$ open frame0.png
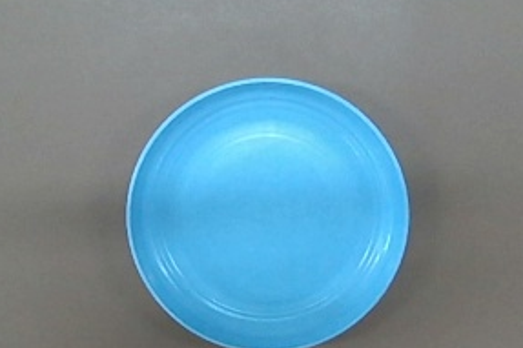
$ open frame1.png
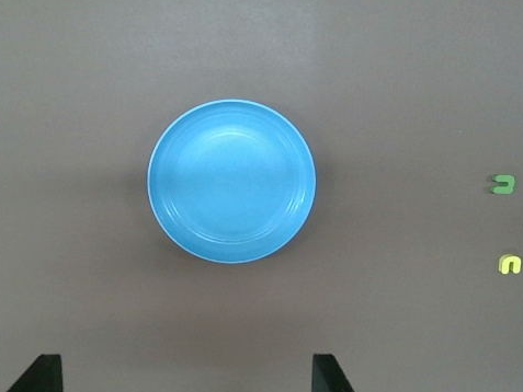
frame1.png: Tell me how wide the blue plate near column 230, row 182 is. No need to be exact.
20 centimetres
